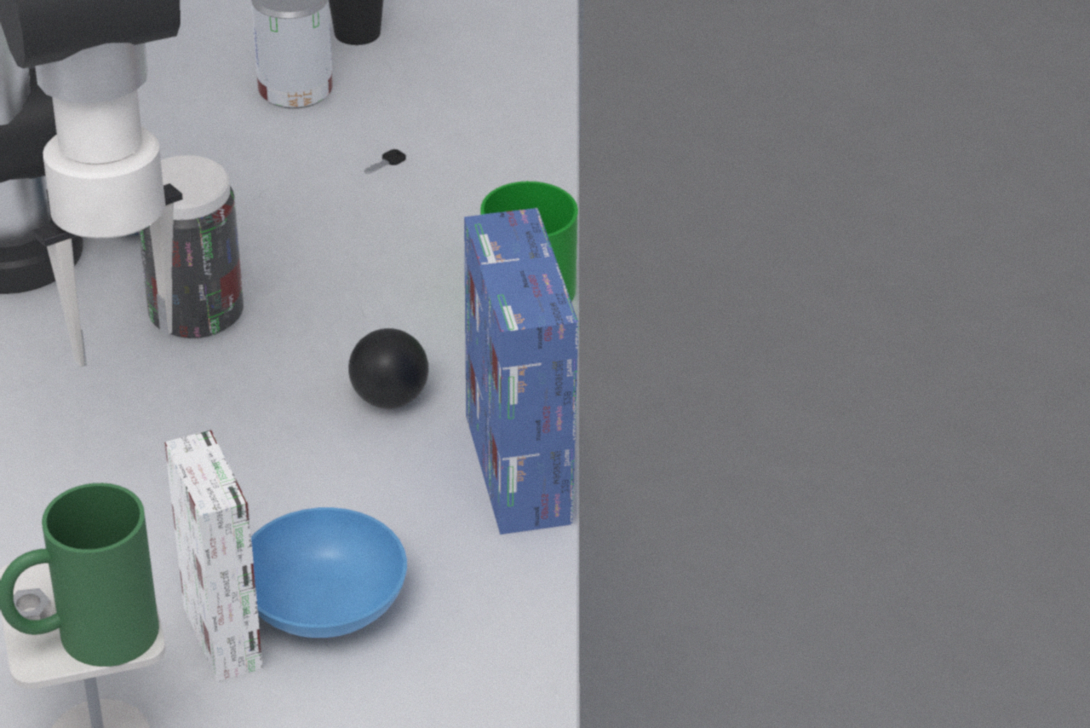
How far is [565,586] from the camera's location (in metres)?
1.840

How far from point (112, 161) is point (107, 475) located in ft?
1.351

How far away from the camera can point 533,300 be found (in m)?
1.778

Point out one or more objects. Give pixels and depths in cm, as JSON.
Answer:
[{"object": "key", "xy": [387, 158], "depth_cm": 227.2}]

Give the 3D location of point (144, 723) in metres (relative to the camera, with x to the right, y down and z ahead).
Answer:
(-0.289, 0.259, 1.716)

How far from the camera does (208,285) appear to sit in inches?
79.77

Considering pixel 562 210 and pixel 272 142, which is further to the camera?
pixel 272 142

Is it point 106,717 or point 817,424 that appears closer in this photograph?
point 106,717

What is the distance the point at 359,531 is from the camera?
6.061 ft

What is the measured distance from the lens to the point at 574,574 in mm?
1850

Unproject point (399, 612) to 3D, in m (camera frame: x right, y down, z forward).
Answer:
(-0.111, 0.189, 1.816)

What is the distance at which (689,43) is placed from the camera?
12.862ft

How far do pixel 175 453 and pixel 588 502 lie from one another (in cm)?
141.2

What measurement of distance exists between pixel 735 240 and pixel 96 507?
2.031 m

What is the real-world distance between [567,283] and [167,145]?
455 mm

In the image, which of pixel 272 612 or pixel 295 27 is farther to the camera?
pixel 295 27

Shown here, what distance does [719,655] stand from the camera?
9.395 feet

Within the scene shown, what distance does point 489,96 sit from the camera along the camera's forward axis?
236.3cm
